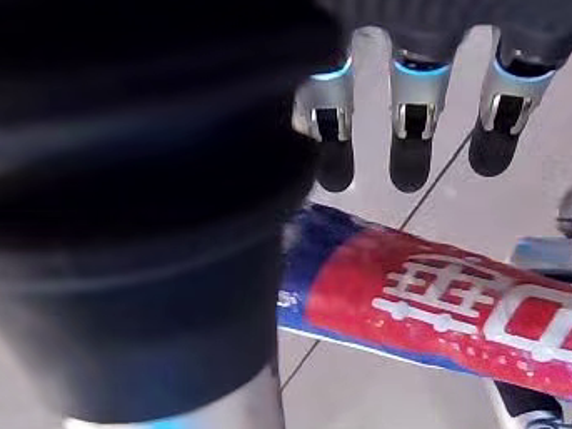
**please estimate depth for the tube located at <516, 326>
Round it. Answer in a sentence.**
The camera sees the tube located at <516, 326> at a depth of 11 cm.

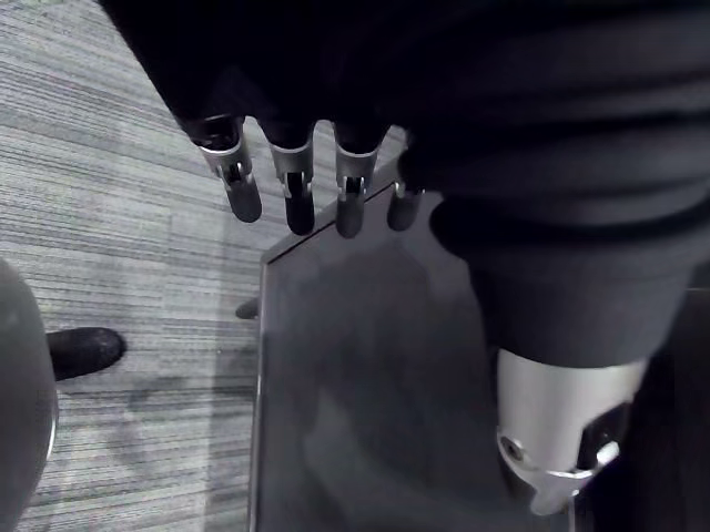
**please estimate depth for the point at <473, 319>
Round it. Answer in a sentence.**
The camera sees the point at <473, 319> at a depth of 16 cm.

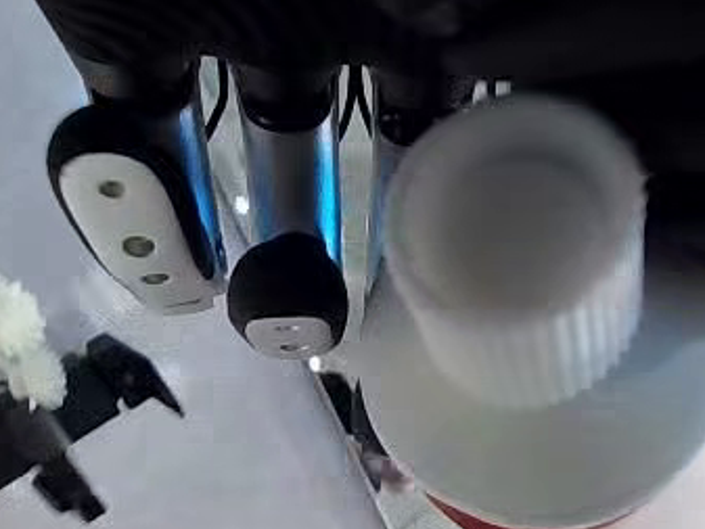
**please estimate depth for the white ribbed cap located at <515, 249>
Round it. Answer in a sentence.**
The camera sees the white ribbed cap located at <515, 249> at a depth of 6 cm.

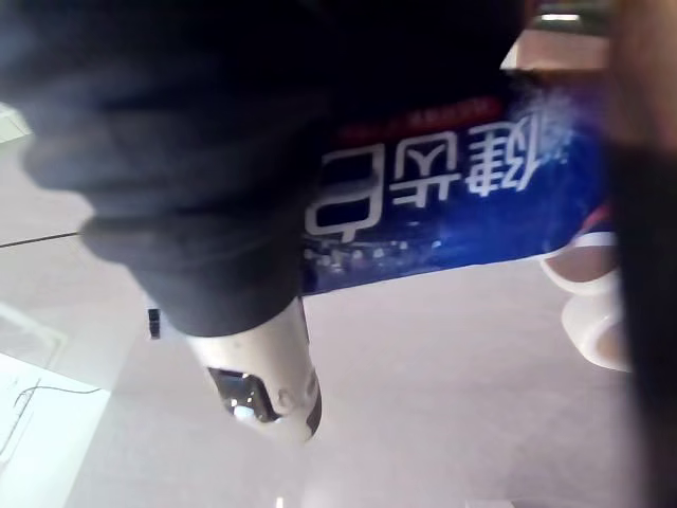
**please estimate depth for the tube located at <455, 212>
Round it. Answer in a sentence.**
The camera sees the tube located at <455, 212> at a depth of 8 cm.

